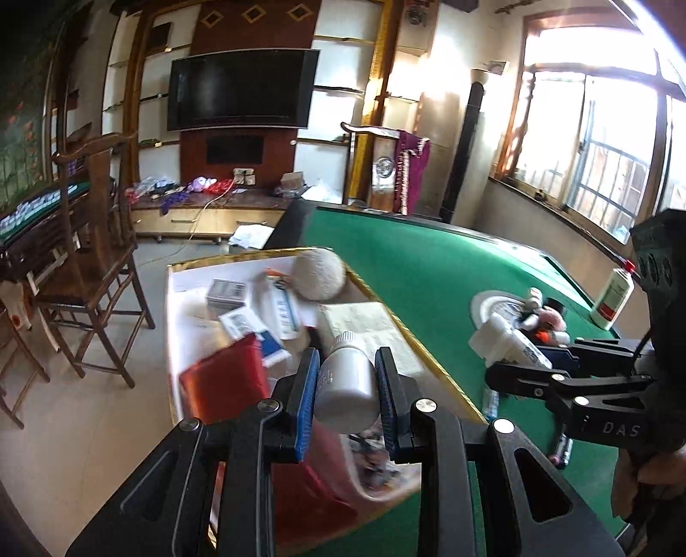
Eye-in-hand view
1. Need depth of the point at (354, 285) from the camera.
0.33 m
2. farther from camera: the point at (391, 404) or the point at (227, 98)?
the point at (227, 98)
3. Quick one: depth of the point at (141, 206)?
1.57 m
